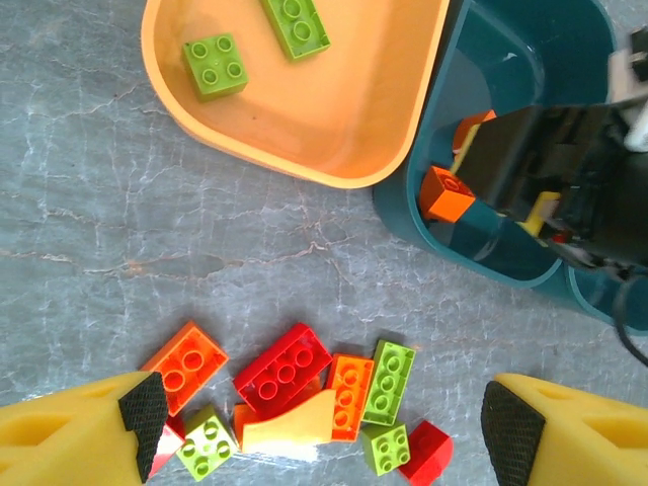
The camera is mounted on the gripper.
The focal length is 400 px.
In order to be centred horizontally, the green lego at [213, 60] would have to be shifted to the right.
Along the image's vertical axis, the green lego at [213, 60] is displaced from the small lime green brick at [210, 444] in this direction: up.
